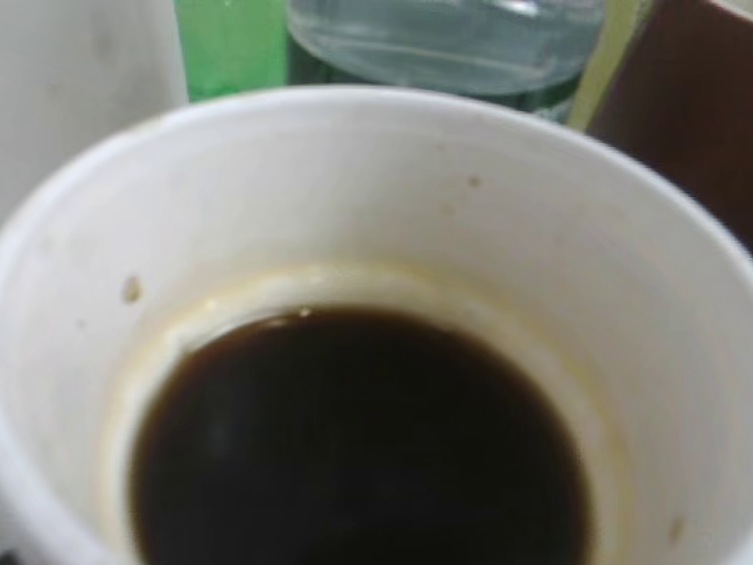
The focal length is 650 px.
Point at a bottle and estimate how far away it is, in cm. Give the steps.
Location: (516, 53)
Endpoints: (289, 60), (586, 60)
Apparent size = 586 - 289 = 297 px
True size ~ 5.3 cm
Depth = focal length * true size / apparent size = 650 * 5.3 / 297 = 11.6 cm
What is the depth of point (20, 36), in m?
0.138
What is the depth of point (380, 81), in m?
0.107
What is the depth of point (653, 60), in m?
0.148
